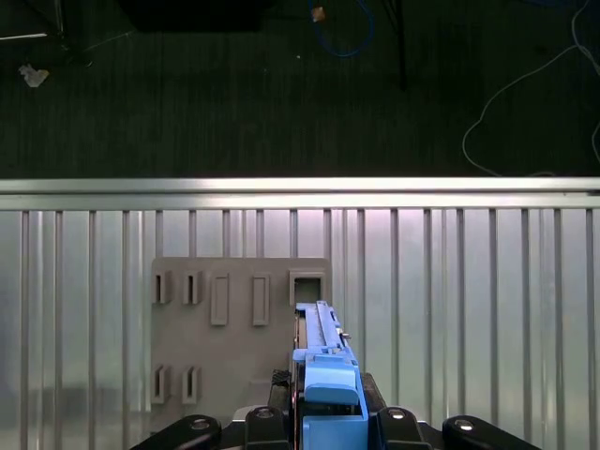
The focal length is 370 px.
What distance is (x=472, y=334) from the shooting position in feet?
1.452

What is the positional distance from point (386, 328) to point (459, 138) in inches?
41.12

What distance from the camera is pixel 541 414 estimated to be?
1.453 feet

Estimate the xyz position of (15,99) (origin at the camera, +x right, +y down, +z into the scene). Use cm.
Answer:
(-96.6, -44.1, 124.4)

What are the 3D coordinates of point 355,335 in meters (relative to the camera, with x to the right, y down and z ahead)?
(0.066, 0.125, 0.439)

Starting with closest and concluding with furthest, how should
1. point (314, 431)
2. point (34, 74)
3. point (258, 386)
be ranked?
point (314, 431)
point (258, 386)
point (34, 74)

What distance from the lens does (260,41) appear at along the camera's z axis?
4.151 feet

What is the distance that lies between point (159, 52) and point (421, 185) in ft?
3.822

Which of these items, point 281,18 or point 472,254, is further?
point 281,18

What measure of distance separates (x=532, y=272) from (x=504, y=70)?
3.704 ft

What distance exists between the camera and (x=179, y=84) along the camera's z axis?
1256mm

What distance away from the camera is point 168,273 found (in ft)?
1.359

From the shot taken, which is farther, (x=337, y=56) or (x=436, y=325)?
(x=337, y=56)

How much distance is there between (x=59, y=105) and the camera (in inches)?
49.11

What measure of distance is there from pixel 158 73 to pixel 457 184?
115.8 cm

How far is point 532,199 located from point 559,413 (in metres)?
0.262

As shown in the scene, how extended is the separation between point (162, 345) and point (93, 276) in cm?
11.7

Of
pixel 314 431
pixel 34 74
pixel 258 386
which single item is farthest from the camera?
pixel 34 74

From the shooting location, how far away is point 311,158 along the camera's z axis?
126.2 centimetres

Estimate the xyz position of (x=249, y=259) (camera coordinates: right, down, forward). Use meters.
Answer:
(-0.058, 0.034, 0.428)

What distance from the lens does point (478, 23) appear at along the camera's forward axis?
4.231 ft

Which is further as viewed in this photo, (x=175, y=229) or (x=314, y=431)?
(x=175, y=229)

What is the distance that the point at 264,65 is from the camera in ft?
4.147
